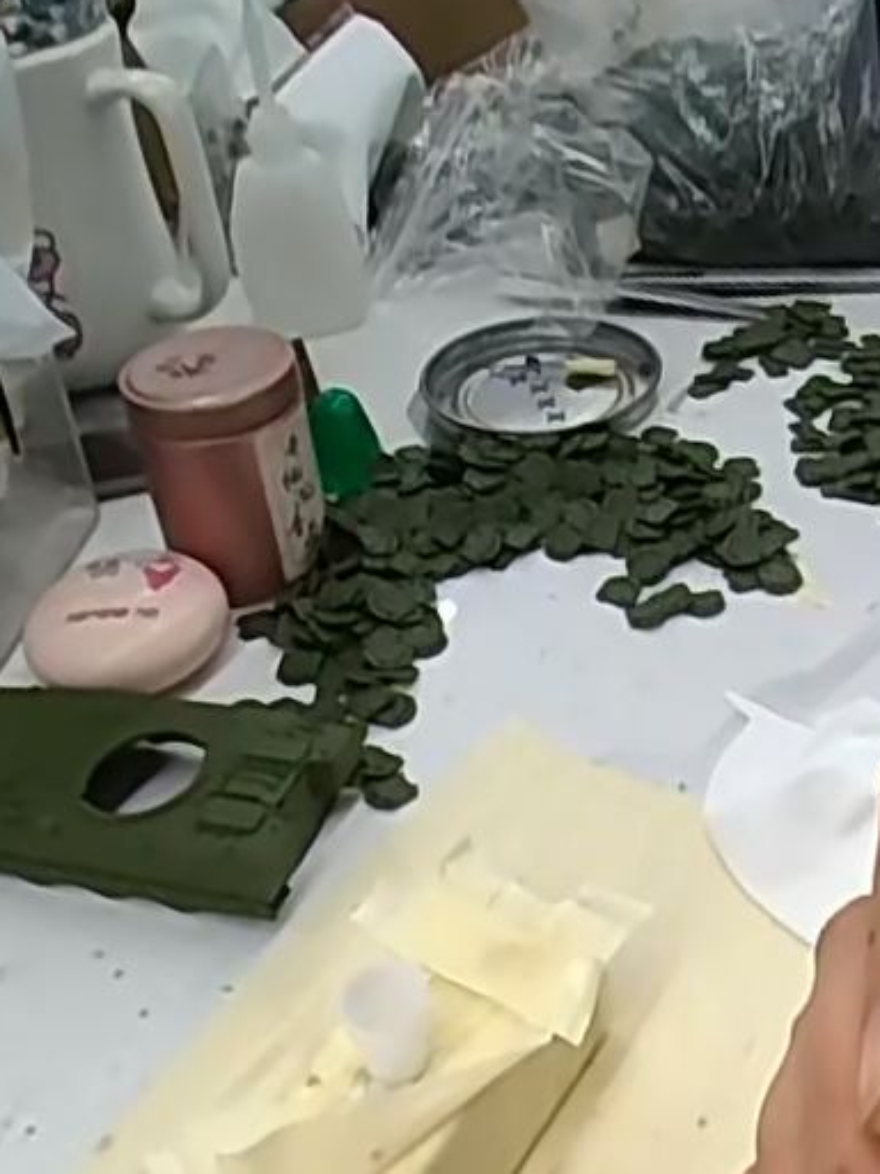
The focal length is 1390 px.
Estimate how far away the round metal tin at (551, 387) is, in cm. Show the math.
Edge pixels: (416, 384), (662, 370)
Physical size ≈ 8.4 cm
Size in the image = √((662 - 416)² + (384 - 370)²) = 246 px
Depth = focal length × physical size / size in the image = 1390 × 8.4 / 246 = 47.5 cm
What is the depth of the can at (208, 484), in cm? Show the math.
Edge pixels: (189, 329), (268, 602)
Physical size ≈ 7.7 cm
Size in the image = √((268 - 189)² + (602 - 329)²) = 284 px
Depth = focal length × physical size / size in the image = 1390 × 7.7 / 284 = 37.7 cm
